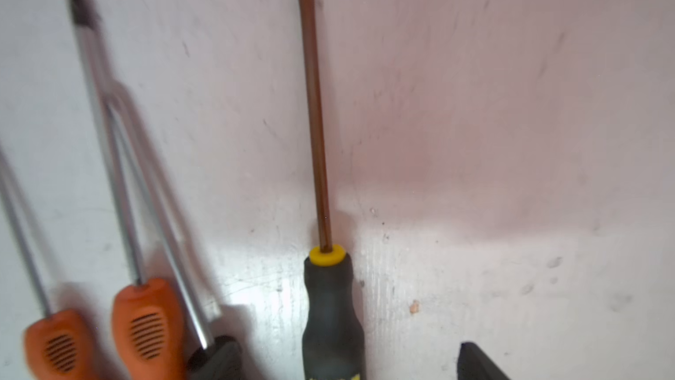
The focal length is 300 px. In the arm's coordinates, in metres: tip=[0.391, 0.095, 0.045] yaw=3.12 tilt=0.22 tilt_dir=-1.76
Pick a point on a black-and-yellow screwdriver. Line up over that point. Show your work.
Black-and-yellow screwdriver: at (331, 307)
Where the gripper would land: (356, 330)
Error right in the picture ≈ -0.009 m
Error up in the picture ≈ 0.009 m
Picture right, in the arm's axes = (cos(yaw), sin(yaw)) = (cos(3.12), sin(3.12)) = (-1.000, 0.022)
Picture up, in the arm's axes = (-sin(yaw), cos(yaw)) = (-0.022, -1.000)
Move = error right × picture right + error up × picture up = -0.009 × (-1.000, 0.022) + 0.009 × (-0.022, -1.000) = (0.009, -0.009) m
Goal = tip + move = (0.391, 0.095) + (0.009, -0.009) = (0.400, 0.086) m
Distance to move = √(0.009² + (-0.009)²) = 0.013 m
Already lined up (within 0.02 m)? 0.013 < 0.02, so yes
